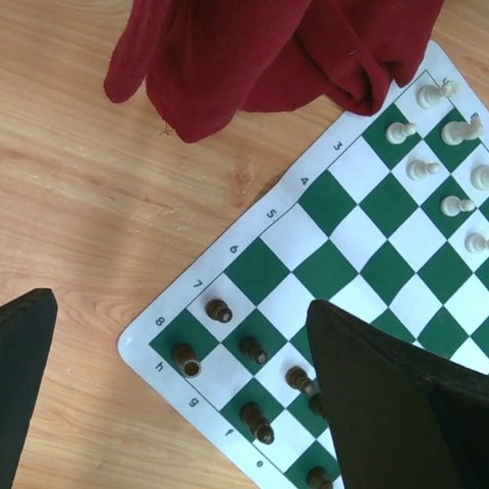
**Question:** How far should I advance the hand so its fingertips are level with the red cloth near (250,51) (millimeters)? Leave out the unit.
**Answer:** 60

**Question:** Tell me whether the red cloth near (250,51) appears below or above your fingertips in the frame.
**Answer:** above

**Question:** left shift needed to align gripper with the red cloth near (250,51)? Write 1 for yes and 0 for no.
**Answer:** 0

